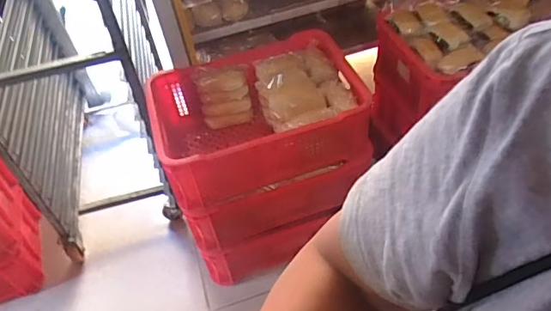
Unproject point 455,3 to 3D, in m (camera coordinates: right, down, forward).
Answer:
(0.479, -0.404, 1.286)

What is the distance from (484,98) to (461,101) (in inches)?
0.77

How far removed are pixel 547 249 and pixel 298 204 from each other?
1.096m

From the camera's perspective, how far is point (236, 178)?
1.137m

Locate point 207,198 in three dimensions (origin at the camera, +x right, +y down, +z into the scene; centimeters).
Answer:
(-16.2, 10.1, 114.6)

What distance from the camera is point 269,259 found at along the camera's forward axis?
4.571 ft

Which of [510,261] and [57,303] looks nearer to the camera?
[510,261]

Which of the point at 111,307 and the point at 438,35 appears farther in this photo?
the point at 111,307

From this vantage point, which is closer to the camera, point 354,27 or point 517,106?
point 517,106

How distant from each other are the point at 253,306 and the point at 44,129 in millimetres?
824

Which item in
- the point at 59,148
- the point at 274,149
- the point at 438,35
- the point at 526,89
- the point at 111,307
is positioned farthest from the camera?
the point at 59,148

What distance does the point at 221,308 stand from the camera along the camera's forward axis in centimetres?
137.3

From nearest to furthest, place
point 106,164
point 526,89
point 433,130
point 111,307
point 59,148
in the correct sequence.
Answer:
point 526,89, point 433,130, point 111,307, point 59,148, point 106,164

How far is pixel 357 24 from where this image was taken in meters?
1.642

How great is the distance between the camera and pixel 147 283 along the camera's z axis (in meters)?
1.431

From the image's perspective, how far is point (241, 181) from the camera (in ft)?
3.786

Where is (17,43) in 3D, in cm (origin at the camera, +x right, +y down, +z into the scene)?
(-83.1, -36.1, 155.4)

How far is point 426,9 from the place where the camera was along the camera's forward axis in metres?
1.298

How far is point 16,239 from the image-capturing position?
1355 millimetres

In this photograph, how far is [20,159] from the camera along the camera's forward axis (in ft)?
4.238

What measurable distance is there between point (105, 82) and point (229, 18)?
823 millimetres

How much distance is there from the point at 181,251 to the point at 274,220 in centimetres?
36.1

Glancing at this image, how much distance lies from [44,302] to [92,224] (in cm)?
26.5
